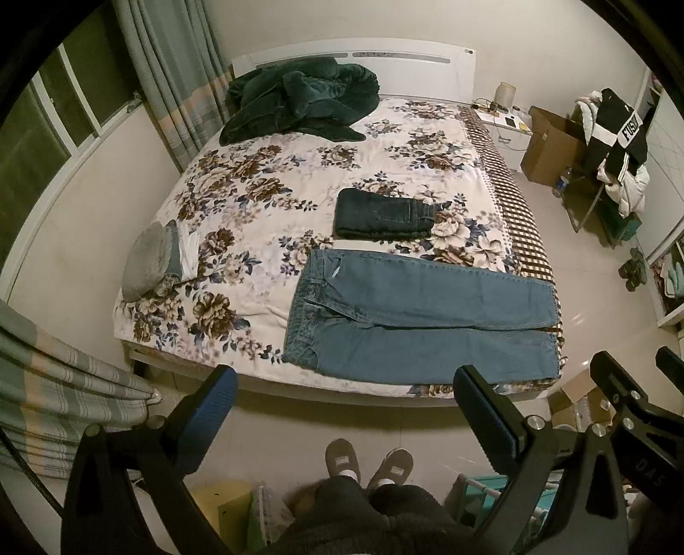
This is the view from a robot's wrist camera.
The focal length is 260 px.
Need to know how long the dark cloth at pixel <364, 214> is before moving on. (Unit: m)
about 0.364 metres

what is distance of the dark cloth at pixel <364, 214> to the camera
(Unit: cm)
about 90.9 centimetres

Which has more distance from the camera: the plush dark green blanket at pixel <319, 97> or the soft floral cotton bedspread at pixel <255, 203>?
the plush dark green blanket

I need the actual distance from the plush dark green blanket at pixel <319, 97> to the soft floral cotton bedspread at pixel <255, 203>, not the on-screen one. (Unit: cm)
about 79.7 centimetres

